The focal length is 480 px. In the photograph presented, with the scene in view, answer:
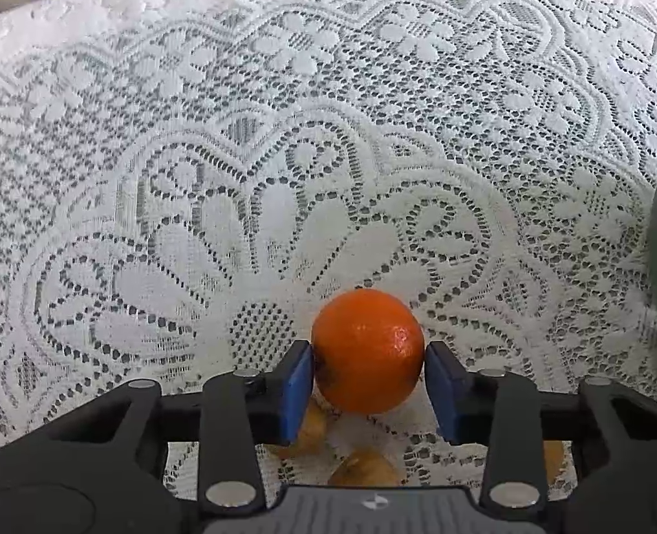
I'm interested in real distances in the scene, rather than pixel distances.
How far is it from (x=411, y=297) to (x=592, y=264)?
0.092 meters

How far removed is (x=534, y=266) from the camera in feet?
0.678

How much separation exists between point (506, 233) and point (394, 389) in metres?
0.106

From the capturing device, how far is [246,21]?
270 mm

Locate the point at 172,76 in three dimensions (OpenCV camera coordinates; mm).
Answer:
(-91, -107, 252)

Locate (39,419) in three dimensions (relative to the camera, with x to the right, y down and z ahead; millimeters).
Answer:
(-127, 67, 176)

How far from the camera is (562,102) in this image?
9.82 inches

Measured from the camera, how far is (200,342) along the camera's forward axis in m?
0.192

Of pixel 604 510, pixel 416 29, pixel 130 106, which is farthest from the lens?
pixel 416 29

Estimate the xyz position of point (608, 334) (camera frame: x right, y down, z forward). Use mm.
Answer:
(128, 33, 194)

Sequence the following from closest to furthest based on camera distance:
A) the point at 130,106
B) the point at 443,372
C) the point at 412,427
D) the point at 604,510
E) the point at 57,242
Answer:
the point at 604,510 → the point at 443,372 → the point at 412,427 → the point at 57,242 → the point at 130,106

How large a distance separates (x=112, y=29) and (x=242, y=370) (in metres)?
0.241

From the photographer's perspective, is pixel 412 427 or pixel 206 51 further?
pixel 206 51

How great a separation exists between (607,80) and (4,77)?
40.6cm

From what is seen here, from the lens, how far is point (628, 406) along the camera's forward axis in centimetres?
8.1

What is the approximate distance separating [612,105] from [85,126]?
316 millimetres

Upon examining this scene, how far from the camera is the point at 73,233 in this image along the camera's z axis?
211mm

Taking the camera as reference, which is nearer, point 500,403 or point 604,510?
point 604,510

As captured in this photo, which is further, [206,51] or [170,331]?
[206,51]

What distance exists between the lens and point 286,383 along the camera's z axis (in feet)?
0.366

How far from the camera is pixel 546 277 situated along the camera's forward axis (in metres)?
0.204

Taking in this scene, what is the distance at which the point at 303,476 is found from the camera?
0.171 metres

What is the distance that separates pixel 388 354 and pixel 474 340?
0.215 ft
